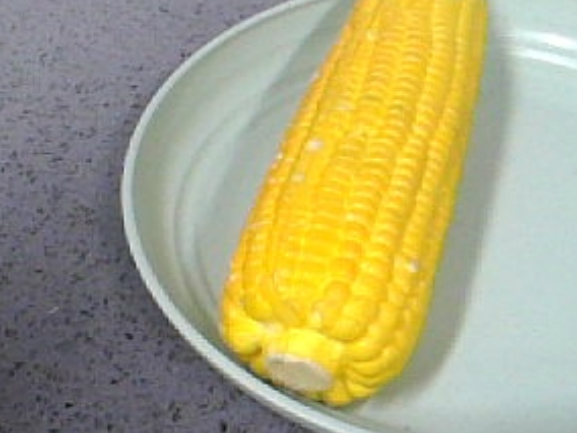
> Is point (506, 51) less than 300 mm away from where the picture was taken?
No.
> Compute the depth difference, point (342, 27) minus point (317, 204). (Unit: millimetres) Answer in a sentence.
It's 74 mm farther away.
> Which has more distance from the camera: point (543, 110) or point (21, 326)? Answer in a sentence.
I'd go with point (543, 110).
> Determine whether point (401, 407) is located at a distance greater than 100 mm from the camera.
Yes.
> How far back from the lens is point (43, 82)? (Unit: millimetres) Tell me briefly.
Around 357 mm.
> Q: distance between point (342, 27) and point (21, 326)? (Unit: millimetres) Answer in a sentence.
It's about 141 mm.
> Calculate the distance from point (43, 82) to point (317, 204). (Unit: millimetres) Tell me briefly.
Just about 144 mm.
